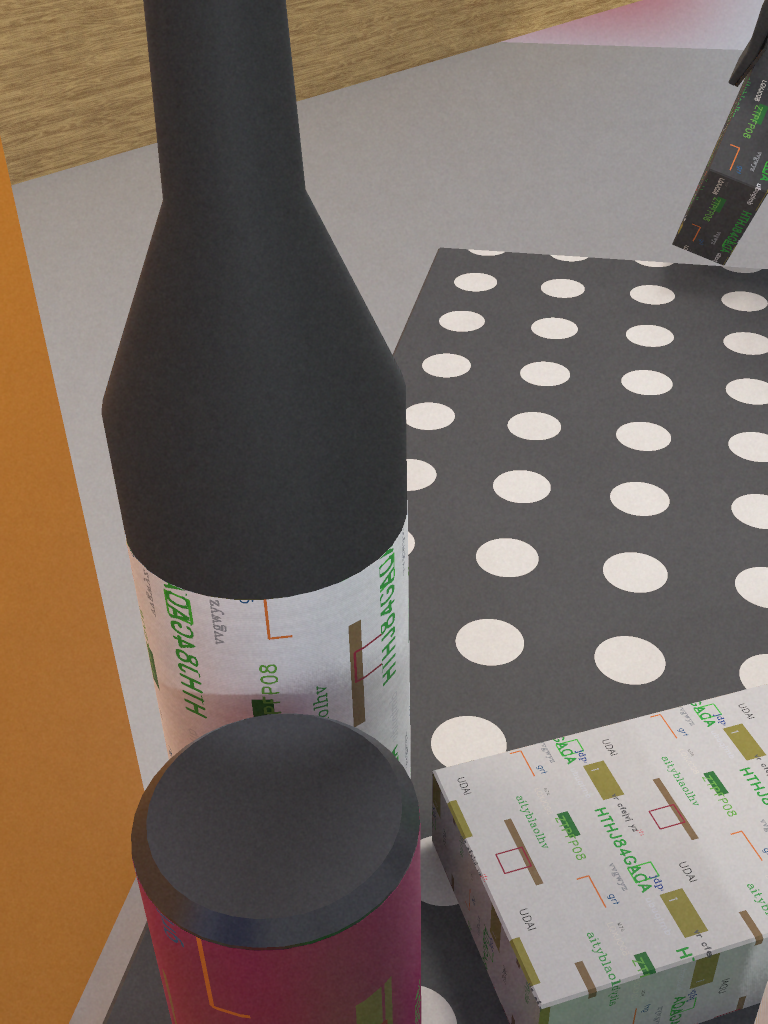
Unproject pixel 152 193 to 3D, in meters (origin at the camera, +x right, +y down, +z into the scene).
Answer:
(-0.609, -0.838, 3.007)

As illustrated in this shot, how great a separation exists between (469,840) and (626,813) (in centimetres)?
5.1

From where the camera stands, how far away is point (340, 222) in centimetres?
281.9

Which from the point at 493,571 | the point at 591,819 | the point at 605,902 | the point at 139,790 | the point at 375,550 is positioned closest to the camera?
the point at 375,550

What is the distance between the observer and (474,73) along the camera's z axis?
12.597ft

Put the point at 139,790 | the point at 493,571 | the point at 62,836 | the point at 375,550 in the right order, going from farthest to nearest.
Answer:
the point at 139,790 > the point at 62,836 > the point at 493,571 > the point at 375,550

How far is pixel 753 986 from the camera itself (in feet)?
1.121

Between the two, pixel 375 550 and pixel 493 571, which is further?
pixel 493 571

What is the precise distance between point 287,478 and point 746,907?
0.193m

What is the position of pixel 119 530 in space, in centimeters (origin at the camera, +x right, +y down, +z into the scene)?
(-42.0, 2.9, 181.7)

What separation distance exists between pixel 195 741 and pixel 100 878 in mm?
1000

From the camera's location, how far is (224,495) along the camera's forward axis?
0.852 ft

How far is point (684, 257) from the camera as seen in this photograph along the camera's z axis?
2.608 meters

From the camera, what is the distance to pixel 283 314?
0.823ft

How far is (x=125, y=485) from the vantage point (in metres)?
0.277

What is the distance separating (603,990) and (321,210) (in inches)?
107.46

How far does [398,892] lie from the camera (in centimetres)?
25.0

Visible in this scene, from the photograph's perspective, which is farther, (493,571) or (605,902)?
(493,571)

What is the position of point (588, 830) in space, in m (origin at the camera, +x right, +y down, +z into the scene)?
(0.064, 0.100, 0.357)

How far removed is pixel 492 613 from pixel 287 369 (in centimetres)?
26.5

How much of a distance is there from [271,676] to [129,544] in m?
0.050

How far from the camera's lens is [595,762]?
379 millimetres
